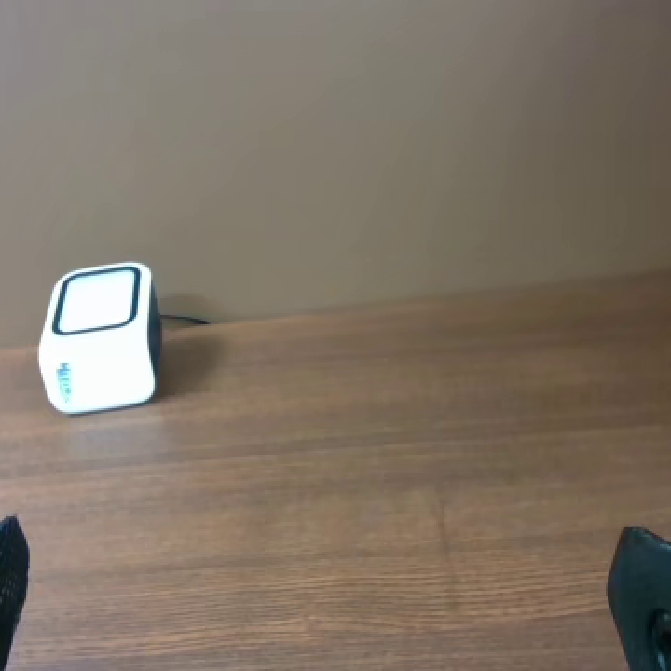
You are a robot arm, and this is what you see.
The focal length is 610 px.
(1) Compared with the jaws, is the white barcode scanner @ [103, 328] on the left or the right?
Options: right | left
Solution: left
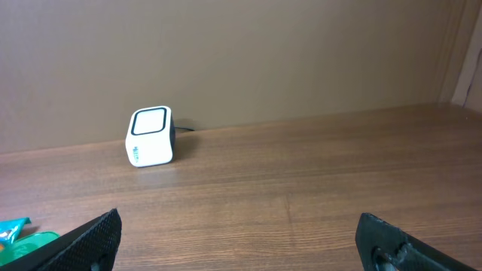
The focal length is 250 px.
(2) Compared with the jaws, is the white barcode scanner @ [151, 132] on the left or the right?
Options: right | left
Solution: left
